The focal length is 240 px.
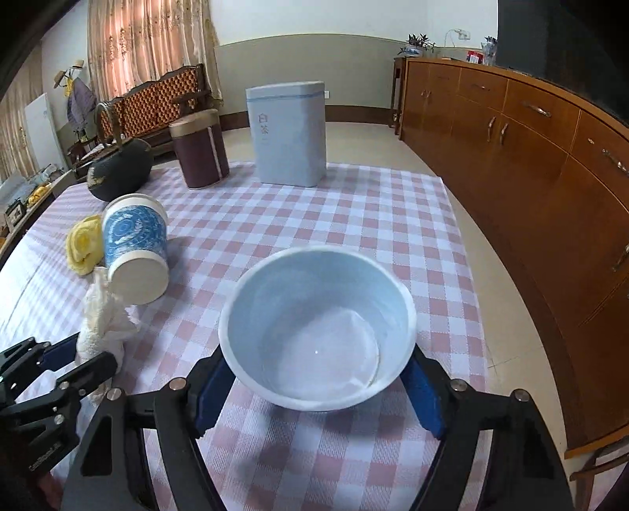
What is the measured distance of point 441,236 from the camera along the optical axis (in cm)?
21.0

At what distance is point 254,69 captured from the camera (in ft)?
5.284

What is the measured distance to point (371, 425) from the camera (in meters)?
0.109

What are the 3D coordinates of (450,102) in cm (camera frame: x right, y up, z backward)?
(72.4, 92.4, -91.9)

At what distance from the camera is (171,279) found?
0.602 ft

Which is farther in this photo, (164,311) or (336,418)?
(164,311)

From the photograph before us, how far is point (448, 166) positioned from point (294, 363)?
4.631 ft

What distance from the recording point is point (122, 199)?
0.165 metres

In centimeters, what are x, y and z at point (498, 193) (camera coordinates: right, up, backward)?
(75.3, 32.7, -75.9)

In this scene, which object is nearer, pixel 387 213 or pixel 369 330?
pixel 369 330

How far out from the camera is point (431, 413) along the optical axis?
6.6cm

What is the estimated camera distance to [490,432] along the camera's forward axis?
95mm

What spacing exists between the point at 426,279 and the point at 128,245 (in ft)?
0.759

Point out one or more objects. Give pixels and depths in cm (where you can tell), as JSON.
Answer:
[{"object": "blue paper bowl", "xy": [319, 334], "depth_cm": 13.0}, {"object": "long wooden sideboard", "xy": [531, 157]}]

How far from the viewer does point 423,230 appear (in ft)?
0.711

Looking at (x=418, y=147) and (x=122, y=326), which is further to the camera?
(x=418, y=147)

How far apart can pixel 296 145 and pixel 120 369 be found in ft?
0.885

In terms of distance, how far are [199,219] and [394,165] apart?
1.410m
